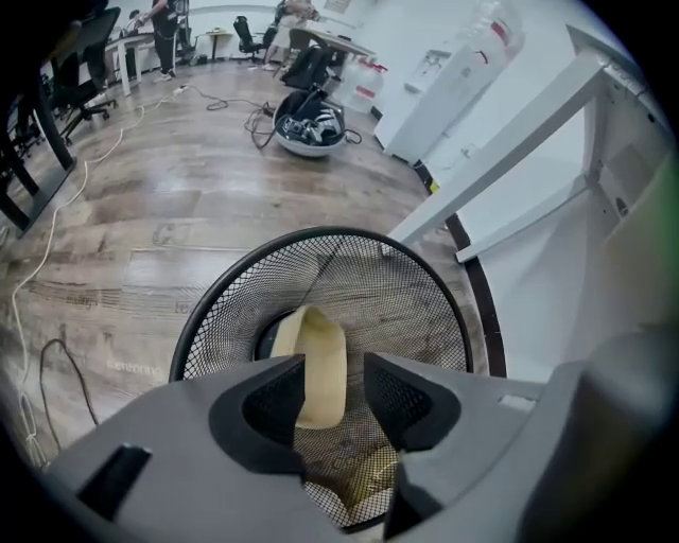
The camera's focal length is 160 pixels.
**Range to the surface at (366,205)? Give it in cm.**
57.3 cm, roughly.

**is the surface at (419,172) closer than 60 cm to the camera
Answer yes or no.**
no

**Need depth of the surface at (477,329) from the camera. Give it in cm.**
Depth: 59.4 cm.

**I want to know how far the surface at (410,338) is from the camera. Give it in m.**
About 0.442 m.

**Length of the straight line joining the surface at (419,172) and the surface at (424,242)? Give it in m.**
The distance is about 0.669 m.

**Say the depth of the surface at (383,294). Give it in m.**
About 0.461 m from the camera.

